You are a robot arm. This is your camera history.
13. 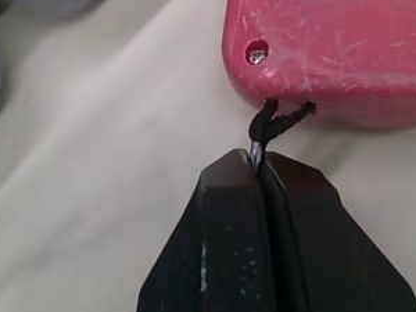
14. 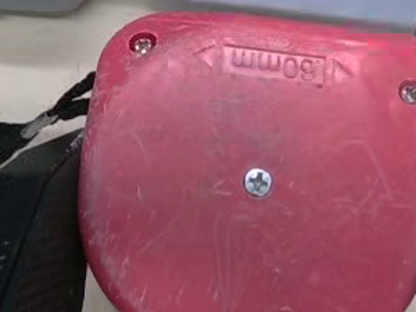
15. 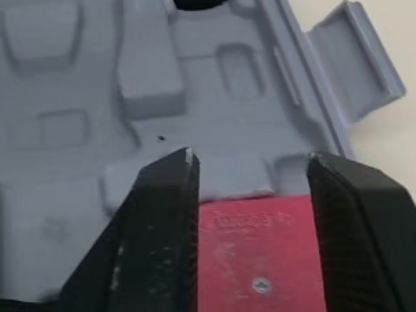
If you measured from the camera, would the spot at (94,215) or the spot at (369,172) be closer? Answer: The spot at (369,172).
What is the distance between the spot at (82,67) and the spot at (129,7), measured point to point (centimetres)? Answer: Approx. 2.6 cm.
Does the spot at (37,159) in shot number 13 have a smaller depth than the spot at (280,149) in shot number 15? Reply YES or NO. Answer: YES.
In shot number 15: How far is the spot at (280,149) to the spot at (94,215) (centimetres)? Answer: Approx. 6.1 cm.
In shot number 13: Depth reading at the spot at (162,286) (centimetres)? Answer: Approx. 6.7 cm.
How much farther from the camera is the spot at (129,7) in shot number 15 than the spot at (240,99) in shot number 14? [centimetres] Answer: 9.7 cm.
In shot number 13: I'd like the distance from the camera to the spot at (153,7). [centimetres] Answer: Approx. 13.3 cm.
